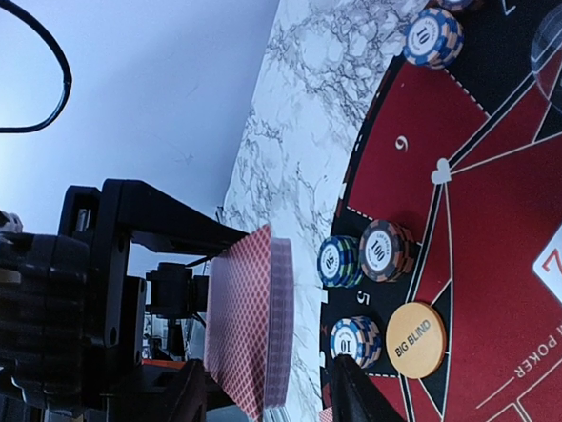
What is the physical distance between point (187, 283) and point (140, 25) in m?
0.441

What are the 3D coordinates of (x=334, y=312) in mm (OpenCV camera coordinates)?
(46, 86, 268)

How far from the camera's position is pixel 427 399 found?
16.4 centimetres

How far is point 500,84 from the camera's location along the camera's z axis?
0.467 feet

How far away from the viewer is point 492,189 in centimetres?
14.8

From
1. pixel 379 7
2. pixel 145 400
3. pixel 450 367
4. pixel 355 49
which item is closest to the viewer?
pixel 145 400

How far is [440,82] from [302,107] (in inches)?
8.10

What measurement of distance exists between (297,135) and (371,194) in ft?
0.522

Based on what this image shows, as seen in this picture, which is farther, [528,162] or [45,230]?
[45,230]

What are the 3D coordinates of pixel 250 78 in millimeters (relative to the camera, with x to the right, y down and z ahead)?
(-56, -245, 575)

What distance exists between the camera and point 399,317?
0.640 feet

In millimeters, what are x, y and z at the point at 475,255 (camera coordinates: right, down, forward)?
(105, 24, 155)

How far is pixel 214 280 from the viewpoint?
15.6cm

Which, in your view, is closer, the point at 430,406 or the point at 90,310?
the point at 90,310

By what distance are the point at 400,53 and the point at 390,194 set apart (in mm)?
108

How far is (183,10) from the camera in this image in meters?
0.473

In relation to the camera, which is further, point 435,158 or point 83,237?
point 435,158

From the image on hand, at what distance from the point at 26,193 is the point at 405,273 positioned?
2.450 ft

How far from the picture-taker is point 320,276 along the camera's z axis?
0.263 metres

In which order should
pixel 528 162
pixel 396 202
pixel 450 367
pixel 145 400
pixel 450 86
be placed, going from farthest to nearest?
pixel 396 202 → pixel 450 86 → pixel 450 367 → pixel 528 162 → pixel 145 400

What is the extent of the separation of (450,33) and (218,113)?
19.59 inches

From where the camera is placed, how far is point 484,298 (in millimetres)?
145

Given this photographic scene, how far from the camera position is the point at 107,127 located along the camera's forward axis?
1.816ft
